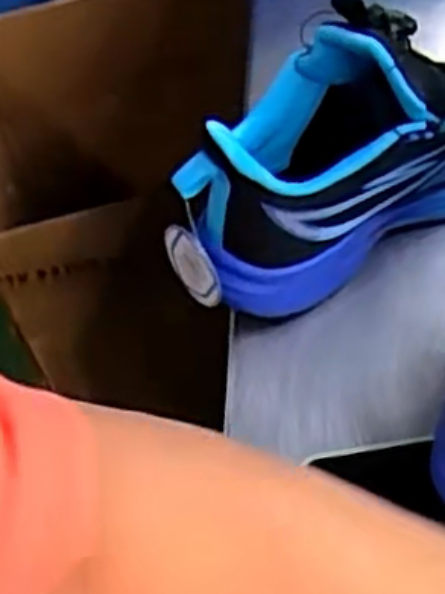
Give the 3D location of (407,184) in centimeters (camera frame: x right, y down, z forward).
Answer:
(10.4, -6.3, 53.6)

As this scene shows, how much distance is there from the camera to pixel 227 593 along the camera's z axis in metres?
0.239

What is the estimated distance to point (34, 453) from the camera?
249 mm

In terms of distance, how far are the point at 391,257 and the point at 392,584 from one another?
1.193 feet

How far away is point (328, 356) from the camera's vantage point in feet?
1.826

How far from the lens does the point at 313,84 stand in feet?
1.792

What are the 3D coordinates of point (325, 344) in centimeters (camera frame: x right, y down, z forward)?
(6.0, 2.6, 56.0)

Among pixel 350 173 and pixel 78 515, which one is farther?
pixel 350 173

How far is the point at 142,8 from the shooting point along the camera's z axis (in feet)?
3.764

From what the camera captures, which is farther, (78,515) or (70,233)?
(70,233)

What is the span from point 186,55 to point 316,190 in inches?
30.08

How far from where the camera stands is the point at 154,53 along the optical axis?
1.212m

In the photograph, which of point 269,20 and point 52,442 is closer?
point 52,442

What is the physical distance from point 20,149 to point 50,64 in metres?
0.139

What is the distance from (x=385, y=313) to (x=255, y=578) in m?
0.338

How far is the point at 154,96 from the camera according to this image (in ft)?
4.136

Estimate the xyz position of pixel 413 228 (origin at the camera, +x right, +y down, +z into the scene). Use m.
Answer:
(0.118, -0.042, 0.590)

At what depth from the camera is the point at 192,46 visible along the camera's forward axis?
1.203 metres

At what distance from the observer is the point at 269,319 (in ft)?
1.831

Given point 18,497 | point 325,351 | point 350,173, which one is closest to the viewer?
point 18,497

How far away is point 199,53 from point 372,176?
0.766 meters

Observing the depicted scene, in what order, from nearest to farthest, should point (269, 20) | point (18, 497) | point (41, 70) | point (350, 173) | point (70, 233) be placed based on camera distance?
1. point (18, 497)
2. point (350, 173)
3. point (269, 20)
4. point (70, 233)
5. point (41, 70)
